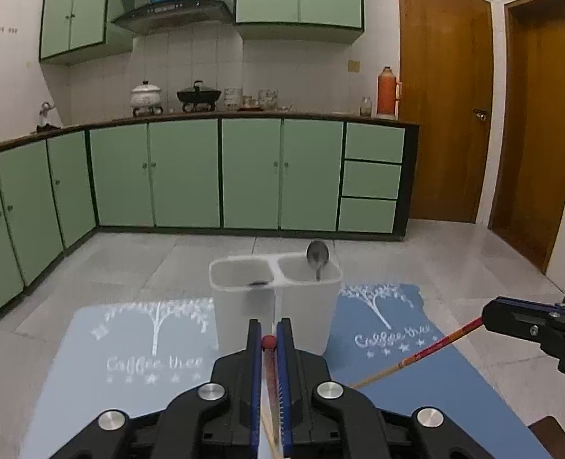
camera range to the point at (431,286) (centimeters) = 157.0
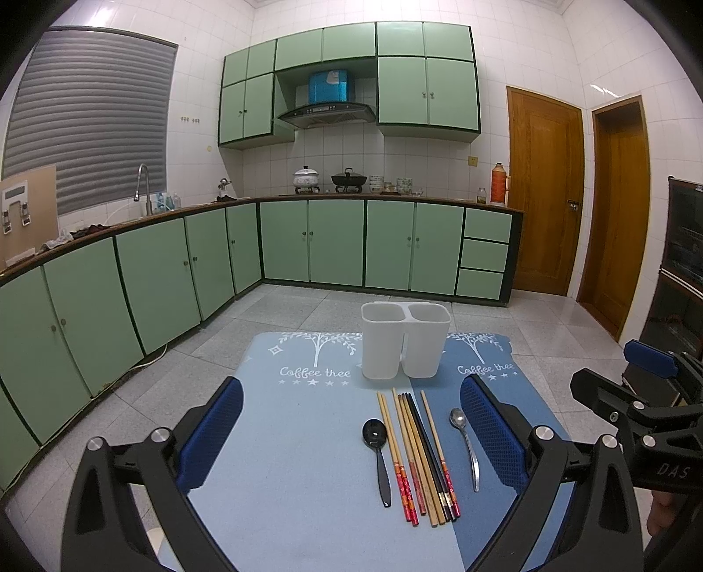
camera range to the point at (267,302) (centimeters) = 204.9
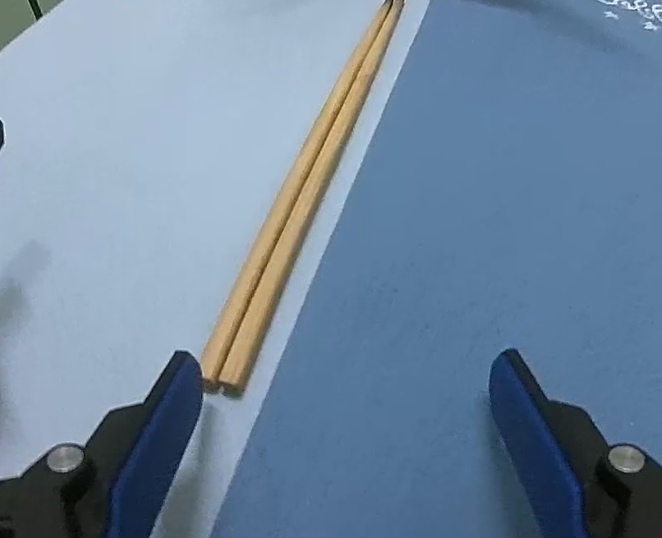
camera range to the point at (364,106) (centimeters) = 20.6
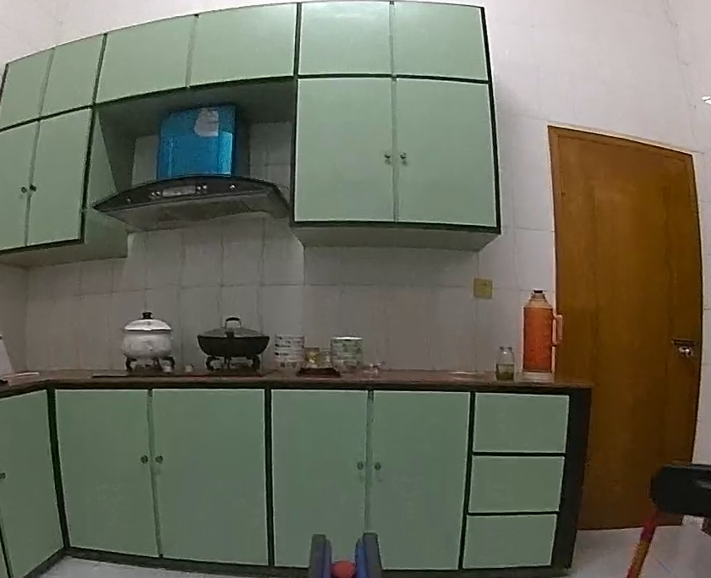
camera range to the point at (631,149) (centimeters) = 244.4
